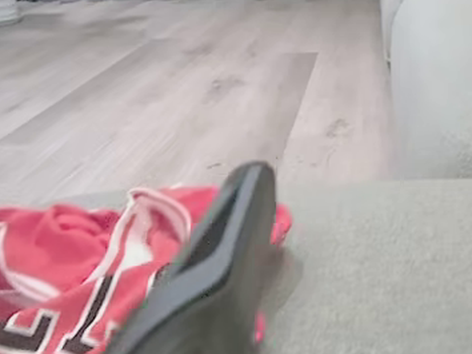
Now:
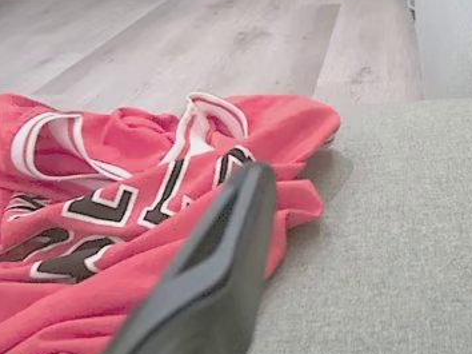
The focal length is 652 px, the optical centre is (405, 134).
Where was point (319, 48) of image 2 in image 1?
[294, 98]
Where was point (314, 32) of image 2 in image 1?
[289, 81]
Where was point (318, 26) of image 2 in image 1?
[294, 74]
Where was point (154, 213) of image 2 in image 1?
[74, 342]
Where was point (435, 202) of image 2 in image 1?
[387, 318]
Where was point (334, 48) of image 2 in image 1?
[309, 99]
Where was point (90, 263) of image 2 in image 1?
out of view
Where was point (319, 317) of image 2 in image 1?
out of view
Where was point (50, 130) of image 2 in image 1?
out of view
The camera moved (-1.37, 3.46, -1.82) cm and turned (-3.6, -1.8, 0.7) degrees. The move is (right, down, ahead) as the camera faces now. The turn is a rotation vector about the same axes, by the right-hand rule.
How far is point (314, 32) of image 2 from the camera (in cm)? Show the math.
In image 1: (289, 81)
Lens distortion: small
With the camera's turn undone = (289, 81) rotated by (3.6, 1.8, -0.7) degrees = (308, 41)
Shift in y = 41 - 32 = 9 px, too small to triangulate
Depth by eye ~ 209.3 cm
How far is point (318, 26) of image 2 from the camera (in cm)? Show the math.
In image 1: (294, 74)
Lens distortion: small
With the camera's turn undone = (294, 74) rotated by (3.6, 1.8, -0.7) degrees = (313, 34)
Shift in y = 34 - 26 = 8 px, too small to triangulate
Depth by eye ~ 218.5 cm
